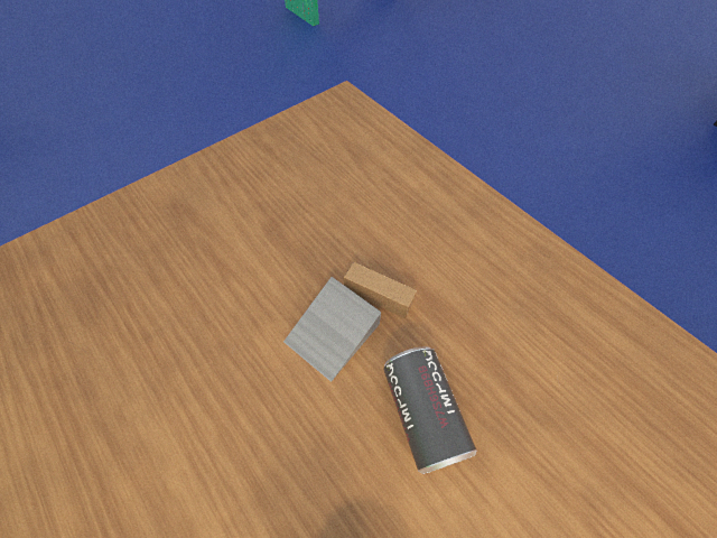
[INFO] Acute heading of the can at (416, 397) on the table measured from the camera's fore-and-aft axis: 18°
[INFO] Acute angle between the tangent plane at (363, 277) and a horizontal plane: 1°
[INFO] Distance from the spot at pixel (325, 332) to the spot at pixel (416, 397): 5.8 in
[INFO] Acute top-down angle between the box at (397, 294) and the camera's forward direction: 64°
